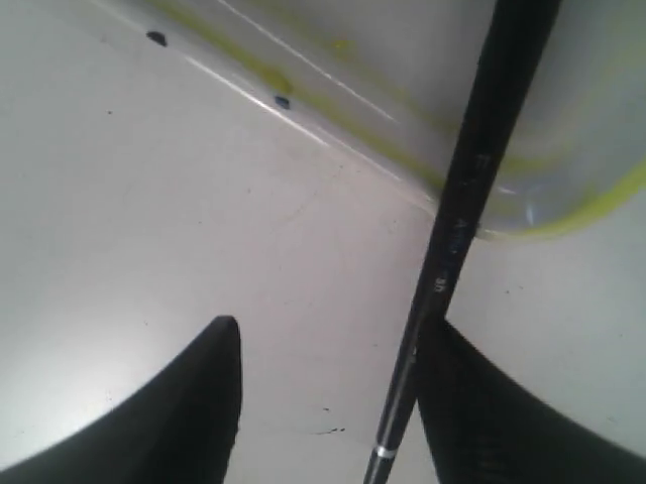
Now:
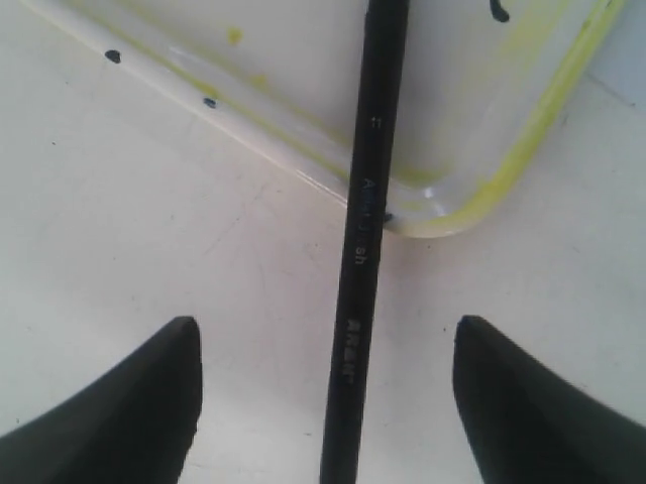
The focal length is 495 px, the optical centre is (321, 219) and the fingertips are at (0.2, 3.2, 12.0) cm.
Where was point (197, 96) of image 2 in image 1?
[266, 94]
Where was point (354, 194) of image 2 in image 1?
[443, 229]
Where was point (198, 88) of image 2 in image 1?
[267, 82]
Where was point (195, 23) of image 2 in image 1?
out of view
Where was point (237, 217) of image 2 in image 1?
[310, 195]
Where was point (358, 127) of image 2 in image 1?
[459, 161]
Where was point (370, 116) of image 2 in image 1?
[475, 154]
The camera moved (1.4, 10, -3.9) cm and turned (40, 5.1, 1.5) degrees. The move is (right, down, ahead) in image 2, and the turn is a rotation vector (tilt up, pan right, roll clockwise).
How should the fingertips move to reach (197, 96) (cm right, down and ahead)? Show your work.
Match in image 1: (266, 94)
Lens distortion: small
With the camera's turn undone = (266, 94) rotated by (-40, -5.1, -1.5) degrees = (214, 462)
Disparity in y = 462 - 96 = 366 px
Pixels from centre = 462 - 219 = 243 px
Depth = (focal length * move down - pixels from centre * move ahead) / disparity = (495 * 10 - 243 * (-3.9)) / 366 = (4950 - (-947.7)) / 366 = 5897.7 / 366 = 16.1 cm
Right of the camera = (x - centre x) * depth / focal length = (197 - 321) * 16.1 / 495 = -4.0 cm
Down from the camera = (y - centre y) * depth / focal length = (96 - 219) * 16.1 / 495 = -4.0 cm
Offset = (right, down, depth) - fingertips = (-4.0, -4.0, 16.1) - (0.2, 3.2, 12.0) = (-4.2, -7.2, 4.1) cm
Between the fingers? no
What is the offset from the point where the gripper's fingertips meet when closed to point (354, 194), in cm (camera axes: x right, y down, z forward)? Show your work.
Match in image 1: (443, 229)
Lens distortion: small
With the camera's turn undone = (443, 229) rotated by (-40, -5.1, -1.5) degrees = (432, 642)
Disparity in y = 642 - 194 = 448 px
Pixels from centre = 642 - 219 = 423 px
Depth = (focal length * move down - pixels from centre * move ahead) / disparity = (495 * 10 - 423 * (-3.9)) / 448 = (4950 - (-1649.7)) / 448 = 6599.7 / 448 = 14.7 cm
Right of the camera = (x - centre x) * depth / focal length = (354 - 321) * 14.7 / 495 = 1.0 cm
Down from the camera = (y - centre y) * depth / focal length = (194 - 219) * 14.7 / 495 = -0.7 cm
Offset = (right, down, depth) - fingertips = (1.0, -0.7, 14.7) - (0.2, 3.2, 12.0) = (0.8, -3.9, 2.7) cm
Between the fingers? no
